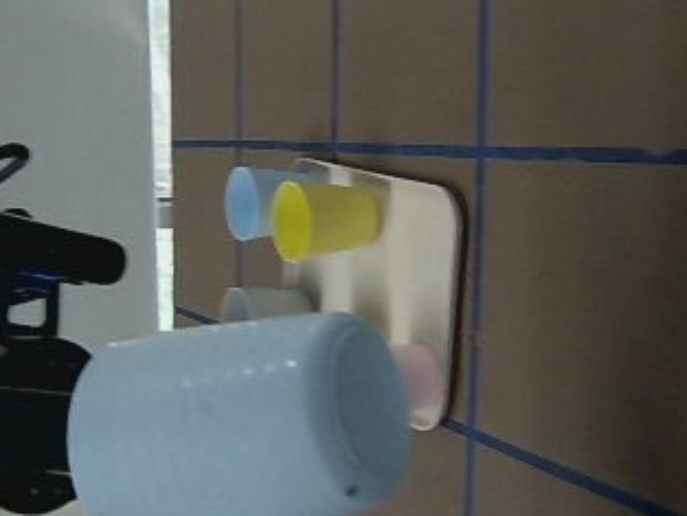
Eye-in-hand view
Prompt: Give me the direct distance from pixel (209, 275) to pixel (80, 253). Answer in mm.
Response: Roughly 938 mm

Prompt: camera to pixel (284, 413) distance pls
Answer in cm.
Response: Roughly 28.3 cm

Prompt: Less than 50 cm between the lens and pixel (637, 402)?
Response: Nope

